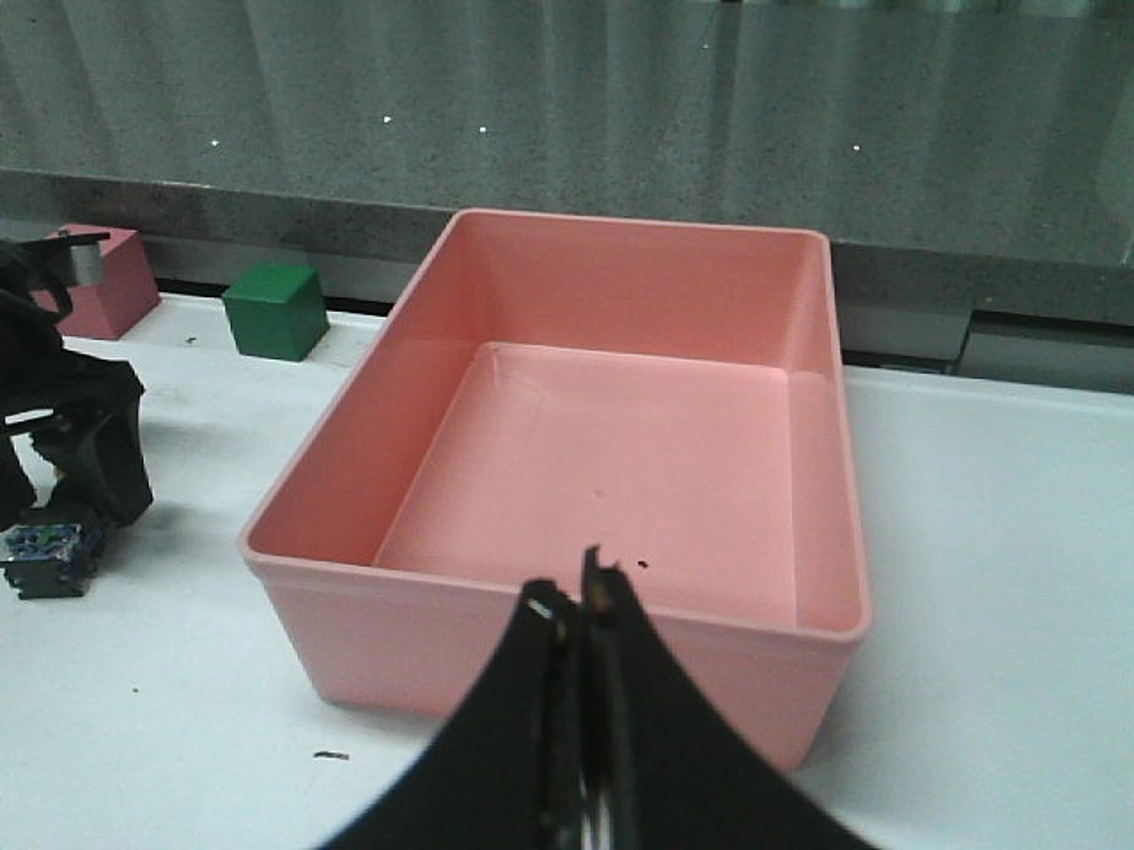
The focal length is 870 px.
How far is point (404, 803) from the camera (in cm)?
6.8
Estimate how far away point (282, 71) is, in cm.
78.6
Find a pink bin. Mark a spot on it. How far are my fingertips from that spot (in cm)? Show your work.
Where the fingertips would meet: at (583, 644), depth: about 11.7 cm
Pink bin: at (621, 385), depth: about 57.9 cm
Forward = object depth - fingertip depth = 57.9 - 11.7 = 46.2 cm
Right of the fingertips: about 3.7 cm
Down from the fingertips: about -4.5 cm
Distance = sqrt(forward^2 + right^2 + down^2) = sqrt(46.2^2 + 3.7^2 + (-4.5)^2) = 46.6 cm
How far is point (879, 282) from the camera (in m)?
0.563
